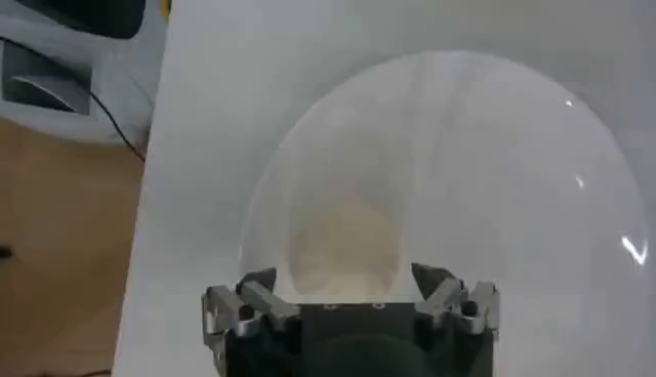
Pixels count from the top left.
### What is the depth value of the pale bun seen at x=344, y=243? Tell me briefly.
25.3 cm from the camera.

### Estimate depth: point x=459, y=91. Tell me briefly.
Looks like 24.9 cm.

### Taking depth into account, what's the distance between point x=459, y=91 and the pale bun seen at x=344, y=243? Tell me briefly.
It comes to 14.0 cm.

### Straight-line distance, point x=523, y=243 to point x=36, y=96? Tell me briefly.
95.0 cm or so.

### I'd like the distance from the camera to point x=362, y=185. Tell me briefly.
Its depth is about 25.4 cm.

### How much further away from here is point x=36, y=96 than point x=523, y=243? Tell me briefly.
It's 45.6 cm farther away.

